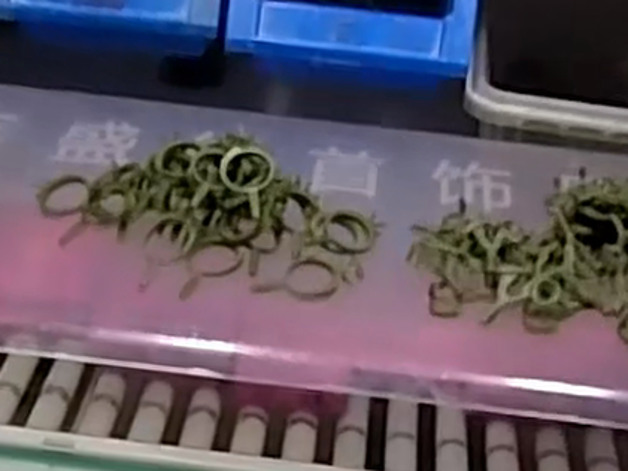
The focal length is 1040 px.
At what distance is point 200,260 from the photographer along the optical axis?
41.6 centimetres

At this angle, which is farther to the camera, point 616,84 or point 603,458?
point 616,84

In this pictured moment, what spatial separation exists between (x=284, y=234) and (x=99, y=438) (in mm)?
132

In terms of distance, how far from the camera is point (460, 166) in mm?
484

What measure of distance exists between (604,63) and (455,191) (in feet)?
0.819

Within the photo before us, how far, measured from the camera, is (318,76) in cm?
74.9

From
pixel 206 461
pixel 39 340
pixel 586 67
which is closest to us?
pixel 39 340

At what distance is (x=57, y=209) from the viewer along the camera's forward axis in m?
0.434

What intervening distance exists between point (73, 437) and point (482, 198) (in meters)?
0.211

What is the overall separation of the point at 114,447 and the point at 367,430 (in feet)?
0.377

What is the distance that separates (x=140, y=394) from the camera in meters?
0.499

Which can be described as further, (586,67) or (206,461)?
(586,67)

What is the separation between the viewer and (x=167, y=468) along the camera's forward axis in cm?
45.6

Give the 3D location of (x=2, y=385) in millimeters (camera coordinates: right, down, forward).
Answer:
(-146, 70, 496)

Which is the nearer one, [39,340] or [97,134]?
[39,340]

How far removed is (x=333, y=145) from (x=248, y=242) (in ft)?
0.319

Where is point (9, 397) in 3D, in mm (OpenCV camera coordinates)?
(-141, 75, 492)

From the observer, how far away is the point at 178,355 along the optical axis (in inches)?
15.19

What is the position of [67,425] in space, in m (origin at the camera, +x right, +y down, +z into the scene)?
(-0.112, 0.086, 0.484)

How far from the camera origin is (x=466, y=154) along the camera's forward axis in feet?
1.613

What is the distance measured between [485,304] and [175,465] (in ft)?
0.511

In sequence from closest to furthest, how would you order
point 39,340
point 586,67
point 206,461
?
point 39,340 < point 206,461 < point 586,67

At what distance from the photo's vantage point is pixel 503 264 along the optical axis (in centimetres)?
41.3
